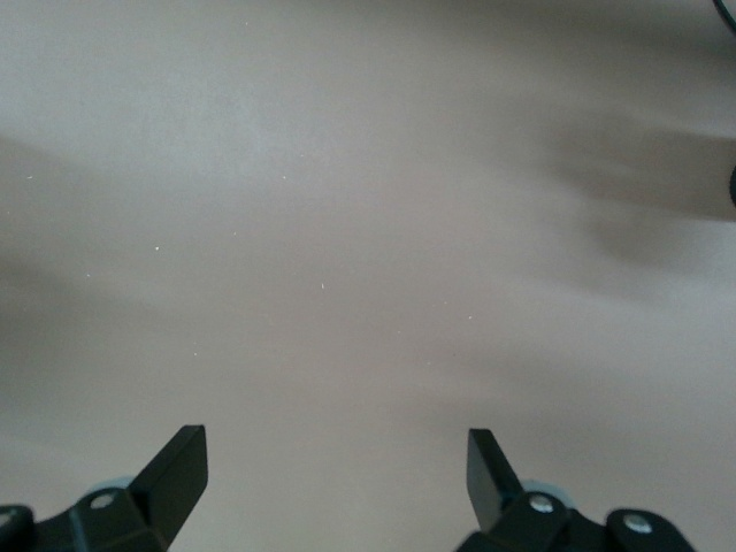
Out of point (496,508) and point (28,155), the one further from the camera is point (28,155).
Point (475,358) is at a depth of 57.2 centimetres.
The scene depth at point (139,282) is 58.5 centimetres.
In camera coordinates, point (603,178) has a depth of 53.6 centimetres.
Point (192,120) sits 55.5 centimetres from the camera.
The estimated distance from point (139,282) to point (496,508) is 58.1 centimetres.
Seen from the camera, point (389,355) lies at a depth of 57.8 centimetres.
